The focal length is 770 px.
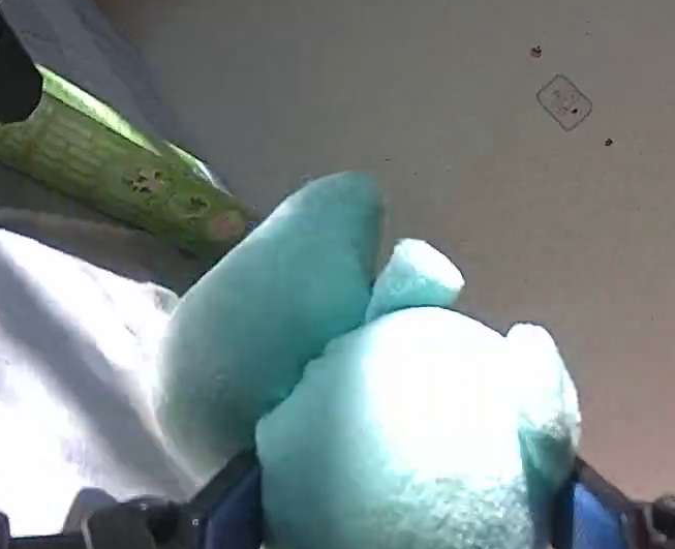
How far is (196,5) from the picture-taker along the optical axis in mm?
603

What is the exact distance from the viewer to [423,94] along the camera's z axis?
512mm

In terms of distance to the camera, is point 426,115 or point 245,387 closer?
point 245,387

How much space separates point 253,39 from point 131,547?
53.7cm

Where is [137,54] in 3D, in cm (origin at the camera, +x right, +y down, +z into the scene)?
(-17.3, -18.8, 62.4)

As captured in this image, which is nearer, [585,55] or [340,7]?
[585,55]

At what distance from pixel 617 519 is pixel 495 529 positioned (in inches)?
0.80

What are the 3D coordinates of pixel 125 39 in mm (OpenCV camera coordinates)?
(-188, -204, 632)

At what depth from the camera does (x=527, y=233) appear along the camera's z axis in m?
0.473

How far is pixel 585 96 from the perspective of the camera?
0.464m

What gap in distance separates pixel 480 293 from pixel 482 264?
0.019 m

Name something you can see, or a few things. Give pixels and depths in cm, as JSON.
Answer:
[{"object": "teal plush toy", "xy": [405, 466], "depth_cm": 11.4}, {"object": "green box", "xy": [85, 156], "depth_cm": 34.4}]

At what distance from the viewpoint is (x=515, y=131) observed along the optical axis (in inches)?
18.99

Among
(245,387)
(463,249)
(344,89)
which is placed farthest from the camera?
(344,89)

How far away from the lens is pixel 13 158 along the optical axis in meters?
0.323

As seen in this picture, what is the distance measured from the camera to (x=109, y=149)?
0.350 m

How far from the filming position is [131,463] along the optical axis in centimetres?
24.6

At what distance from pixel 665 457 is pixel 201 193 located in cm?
30.9
